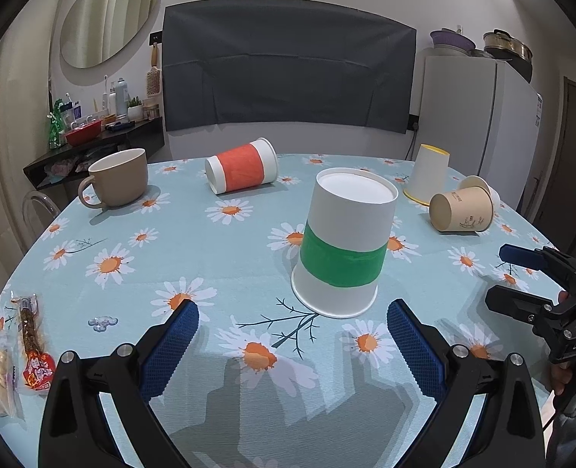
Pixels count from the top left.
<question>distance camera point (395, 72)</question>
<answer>84.5 cm.</answer>
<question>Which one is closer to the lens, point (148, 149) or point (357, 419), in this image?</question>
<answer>Point (357, 419).</answer>
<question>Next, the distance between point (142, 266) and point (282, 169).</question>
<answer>30.5 cm.</answer>
